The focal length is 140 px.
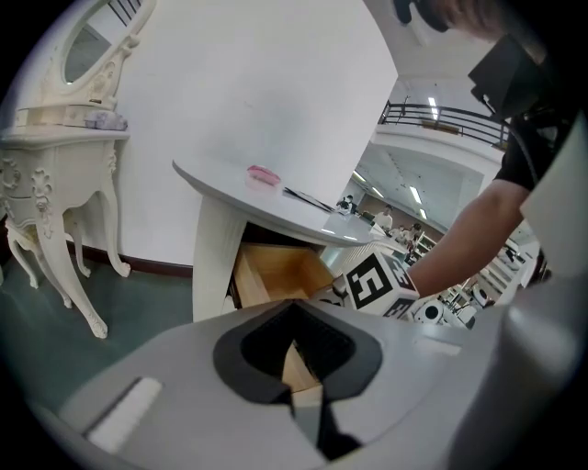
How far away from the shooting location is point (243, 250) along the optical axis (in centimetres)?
28.1

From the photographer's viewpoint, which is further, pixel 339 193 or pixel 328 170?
pixel 339 193

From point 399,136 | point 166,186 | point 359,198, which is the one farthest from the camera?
point 359,198

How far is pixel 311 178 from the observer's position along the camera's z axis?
2.647ft

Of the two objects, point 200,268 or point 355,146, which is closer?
point 200,268

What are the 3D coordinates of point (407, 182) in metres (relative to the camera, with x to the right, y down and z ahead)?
(3.832, -1.765, 3.721)

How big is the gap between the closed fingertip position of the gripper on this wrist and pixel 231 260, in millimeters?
203

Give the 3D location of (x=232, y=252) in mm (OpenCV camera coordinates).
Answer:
(-118, 36, 258)

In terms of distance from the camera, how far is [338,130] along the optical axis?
696 mm

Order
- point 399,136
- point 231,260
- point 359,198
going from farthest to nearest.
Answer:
point 359,198 > point 399,136 > point 231,260

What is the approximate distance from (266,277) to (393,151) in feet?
11.95

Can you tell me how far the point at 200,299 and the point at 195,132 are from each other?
0.65m

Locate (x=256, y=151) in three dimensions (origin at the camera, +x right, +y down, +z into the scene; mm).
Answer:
(-173, -396, 594)

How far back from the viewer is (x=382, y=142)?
2.39m

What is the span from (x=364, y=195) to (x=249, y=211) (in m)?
7.30

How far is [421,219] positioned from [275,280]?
7.04 meters

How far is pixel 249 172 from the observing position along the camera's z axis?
328 mm

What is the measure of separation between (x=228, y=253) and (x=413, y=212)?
7.27 meters

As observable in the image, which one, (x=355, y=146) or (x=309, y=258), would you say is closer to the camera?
(x=309, y=258)

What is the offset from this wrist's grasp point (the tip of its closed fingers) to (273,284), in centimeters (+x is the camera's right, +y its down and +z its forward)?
(-6.3, 8.5, 26.2)

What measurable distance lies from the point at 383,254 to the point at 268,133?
69.3cm

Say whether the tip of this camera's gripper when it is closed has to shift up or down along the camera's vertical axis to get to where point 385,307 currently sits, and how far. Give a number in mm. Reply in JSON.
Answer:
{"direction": "down", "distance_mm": 21}

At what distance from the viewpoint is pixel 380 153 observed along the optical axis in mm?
2927

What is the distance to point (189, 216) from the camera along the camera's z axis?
620 millimetres

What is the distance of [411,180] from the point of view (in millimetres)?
3444

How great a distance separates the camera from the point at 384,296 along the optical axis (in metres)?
0.12

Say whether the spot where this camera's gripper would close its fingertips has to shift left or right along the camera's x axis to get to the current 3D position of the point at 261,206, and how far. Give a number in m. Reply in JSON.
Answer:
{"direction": "left", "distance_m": 0.042}
